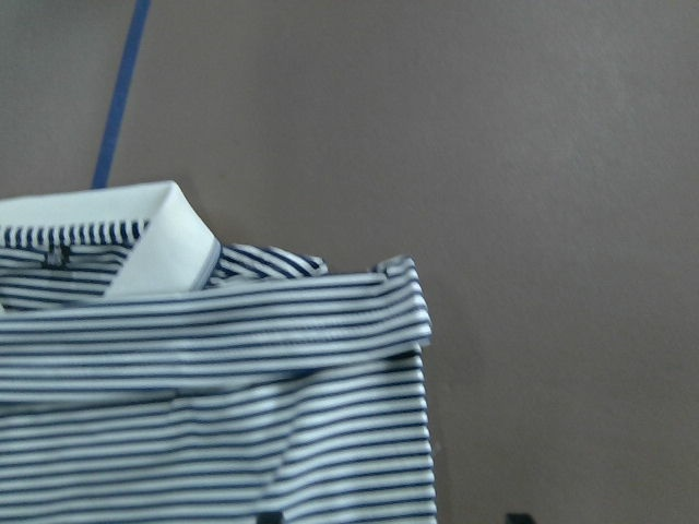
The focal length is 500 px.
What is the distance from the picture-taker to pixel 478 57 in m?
0.26

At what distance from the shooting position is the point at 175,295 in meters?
0.25

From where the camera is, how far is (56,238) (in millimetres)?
272

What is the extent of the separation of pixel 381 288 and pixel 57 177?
0.20m

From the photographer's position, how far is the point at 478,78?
26.1 cm

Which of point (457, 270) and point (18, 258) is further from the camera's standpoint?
point (18, 258)

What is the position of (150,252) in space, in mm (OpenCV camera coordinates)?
(-103, -4, 260)

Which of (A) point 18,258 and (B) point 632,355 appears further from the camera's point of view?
(A) point 18,258

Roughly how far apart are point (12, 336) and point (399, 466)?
20.6 cm

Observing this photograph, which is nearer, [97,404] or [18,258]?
[97,404]

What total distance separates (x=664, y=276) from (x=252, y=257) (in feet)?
0.63

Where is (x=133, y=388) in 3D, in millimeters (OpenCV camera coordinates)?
(-105, 62, 244)

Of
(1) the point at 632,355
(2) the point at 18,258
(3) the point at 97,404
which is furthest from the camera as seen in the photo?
(2) the point at 18,258

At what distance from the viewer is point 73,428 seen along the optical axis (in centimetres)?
24.7

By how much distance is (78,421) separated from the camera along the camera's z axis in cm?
24.7

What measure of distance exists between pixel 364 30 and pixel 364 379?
188 millimetres

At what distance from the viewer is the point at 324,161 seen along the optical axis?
26.5cm

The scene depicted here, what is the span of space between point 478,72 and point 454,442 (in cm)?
18.4

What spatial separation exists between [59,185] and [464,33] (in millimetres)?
242

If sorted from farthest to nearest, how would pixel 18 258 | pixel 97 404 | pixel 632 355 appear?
1. pixel 18 258
2. pixel 97 404
3. pixel 632 355

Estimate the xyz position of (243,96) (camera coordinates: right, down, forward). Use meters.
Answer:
(-0.060, -0.091, 0.281)

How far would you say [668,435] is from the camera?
21.2cm

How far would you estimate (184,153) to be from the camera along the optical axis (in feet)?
0.92
